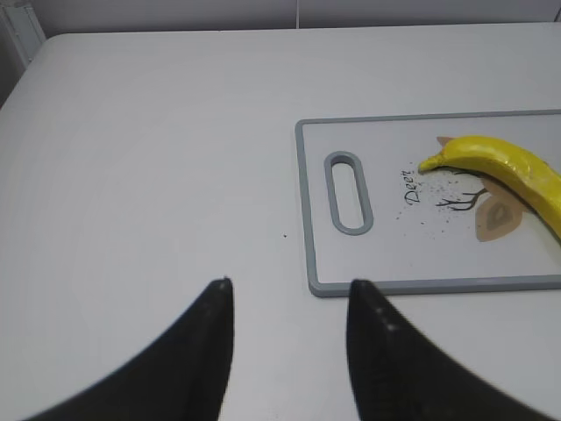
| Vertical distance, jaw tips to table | 8.8 inches |
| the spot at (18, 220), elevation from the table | 0.0 inches |
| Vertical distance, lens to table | 13.3 inches |
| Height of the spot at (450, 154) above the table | 1.0 inches |
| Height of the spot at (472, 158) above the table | 1.0 inches |
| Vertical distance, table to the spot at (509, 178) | 0.8 inches |
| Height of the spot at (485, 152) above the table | 1.3 inches |
